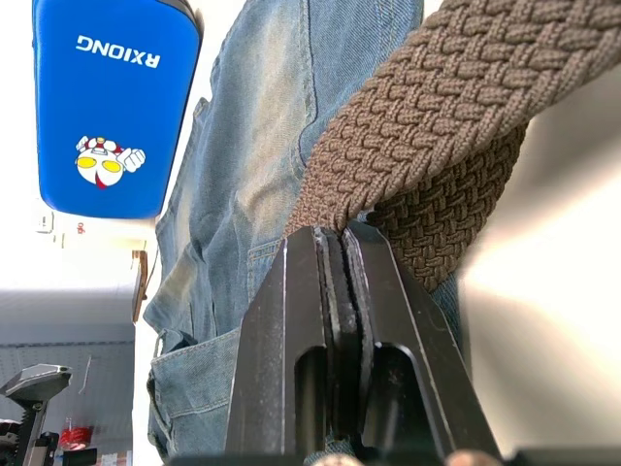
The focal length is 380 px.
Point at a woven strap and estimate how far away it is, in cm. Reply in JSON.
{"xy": [421, 149], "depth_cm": 7.7}
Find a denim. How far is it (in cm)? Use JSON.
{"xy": [294, 58], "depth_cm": 25.3}
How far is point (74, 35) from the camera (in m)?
0.504
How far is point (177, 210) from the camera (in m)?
0.576
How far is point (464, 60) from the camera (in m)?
0.073
